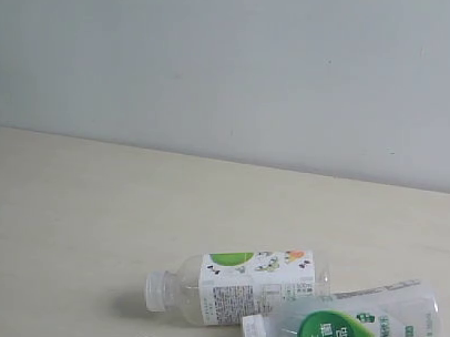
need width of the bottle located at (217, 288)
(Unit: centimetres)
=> 7.0 centimetres
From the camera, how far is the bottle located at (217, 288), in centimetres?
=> 52.4 centimetres
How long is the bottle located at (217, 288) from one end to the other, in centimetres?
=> 18.3 centimetres
